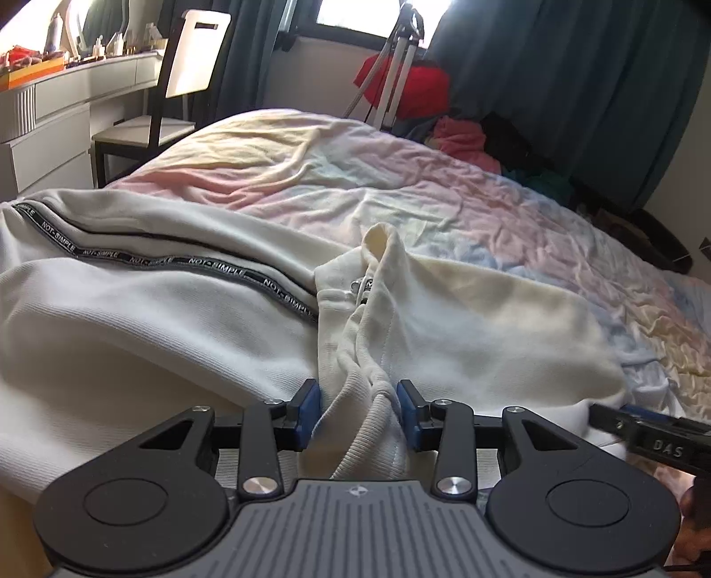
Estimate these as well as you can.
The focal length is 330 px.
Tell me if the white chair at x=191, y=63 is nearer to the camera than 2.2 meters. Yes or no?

Yes.

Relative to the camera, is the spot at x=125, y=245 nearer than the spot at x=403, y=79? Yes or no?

Yes.

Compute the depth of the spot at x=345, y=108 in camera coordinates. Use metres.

Depth: 1.55 meters.

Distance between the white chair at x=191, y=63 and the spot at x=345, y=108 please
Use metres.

~0.87 meters

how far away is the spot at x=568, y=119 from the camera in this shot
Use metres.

About 1.29 meters.

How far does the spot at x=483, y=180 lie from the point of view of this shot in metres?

That's 0.60 meters.

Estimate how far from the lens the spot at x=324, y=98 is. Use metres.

Estimated at 1.53 meters.

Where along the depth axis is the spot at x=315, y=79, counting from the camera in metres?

1.47 meters or so.

